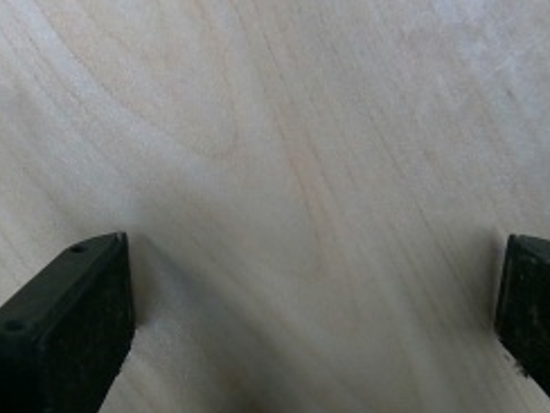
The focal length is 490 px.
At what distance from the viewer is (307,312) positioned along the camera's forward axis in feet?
0.35

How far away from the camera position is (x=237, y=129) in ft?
0.33

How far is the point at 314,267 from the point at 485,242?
3.7 centimetres

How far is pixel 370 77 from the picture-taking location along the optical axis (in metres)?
0.10

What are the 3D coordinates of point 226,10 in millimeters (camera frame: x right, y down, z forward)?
(-9, -37, 95)

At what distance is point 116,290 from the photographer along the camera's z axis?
8.1cm

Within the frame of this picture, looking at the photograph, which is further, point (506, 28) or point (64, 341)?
point (506, 28)

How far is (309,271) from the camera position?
10.5 centimetres

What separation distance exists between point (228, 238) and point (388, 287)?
0.04 metres

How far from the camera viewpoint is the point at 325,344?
10.9 cm

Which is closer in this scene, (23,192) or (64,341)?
(64,341)

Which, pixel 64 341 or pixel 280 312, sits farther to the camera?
pixel 280 312

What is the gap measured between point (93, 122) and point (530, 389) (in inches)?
4.48

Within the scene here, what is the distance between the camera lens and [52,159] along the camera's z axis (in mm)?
100

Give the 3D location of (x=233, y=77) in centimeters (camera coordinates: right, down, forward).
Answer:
(-0.8, -2.5, 9.7)

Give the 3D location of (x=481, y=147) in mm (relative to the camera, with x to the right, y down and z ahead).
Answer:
(42, -12, 101)

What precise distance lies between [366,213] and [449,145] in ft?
0.07

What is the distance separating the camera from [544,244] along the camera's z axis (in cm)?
8.5

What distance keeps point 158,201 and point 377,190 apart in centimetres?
4.5

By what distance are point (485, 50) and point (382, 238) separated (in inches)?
1.66

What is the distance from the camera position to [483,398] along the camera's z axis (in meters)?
0.11
